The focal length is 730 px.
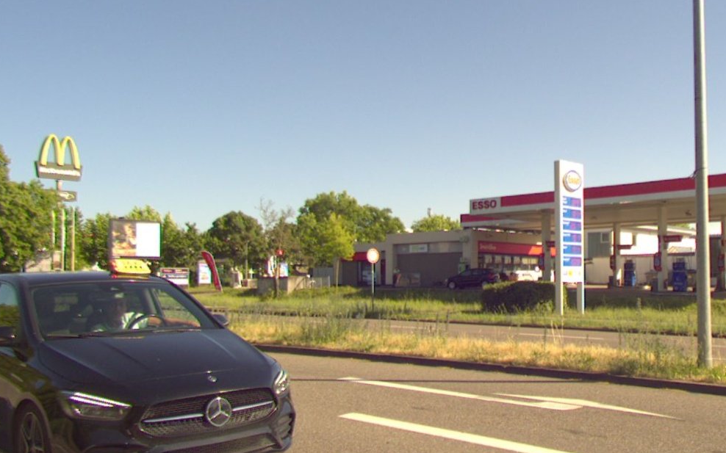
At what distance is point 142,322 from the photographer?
7430 millimetres

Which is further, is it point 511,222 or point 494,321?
point 511,222

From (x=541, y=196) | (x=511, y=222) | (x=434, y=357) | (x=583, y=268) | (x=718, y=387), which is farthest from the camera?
(x=511, y=222)

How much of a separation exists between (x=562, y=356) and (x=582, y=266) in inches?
853

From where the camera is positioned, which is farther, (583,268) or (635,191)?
(635,191)

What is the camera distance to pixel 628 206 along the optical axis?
3924 cm

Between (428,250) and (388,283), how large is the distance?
4823mm

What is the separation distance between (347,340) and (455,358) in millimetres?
2915

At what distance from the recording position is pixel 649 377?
8.91 meters

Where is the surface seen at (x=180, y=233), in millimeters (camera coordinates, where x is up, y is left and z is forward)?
(-651, 16647, 71614)

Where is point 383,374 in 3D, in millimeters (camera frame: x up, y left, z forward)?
(-2121, -308, 10745)

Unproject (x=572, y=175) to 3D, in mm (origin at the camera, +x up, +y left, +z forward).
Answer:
(2133, -9008, 30628)

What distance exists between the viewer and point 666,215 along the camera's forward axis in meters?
39.0

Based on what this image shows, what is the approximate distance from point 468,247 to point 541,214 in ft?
35.7

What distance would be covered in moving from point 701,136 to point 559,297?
21.4 m

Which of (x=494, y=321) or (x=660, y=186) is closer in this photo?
(x=494, y=321)

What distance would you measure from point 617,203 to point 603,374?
98.2 ft

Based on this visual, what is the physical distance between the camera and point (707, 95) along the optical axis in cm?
914

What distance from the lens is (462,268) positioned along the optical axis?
5308 centimetres

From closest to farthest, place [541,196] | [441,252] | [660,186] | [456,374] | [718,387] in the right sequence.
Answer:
1. [718,387]
2. [456,374]
3. [660,186]
4. [541,196]
5. [441,252]

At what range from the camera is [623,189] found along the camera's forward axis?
121 feet

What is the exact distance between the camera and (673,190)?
34857 mm

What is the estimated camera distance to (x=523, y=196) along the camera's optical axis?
138 feet
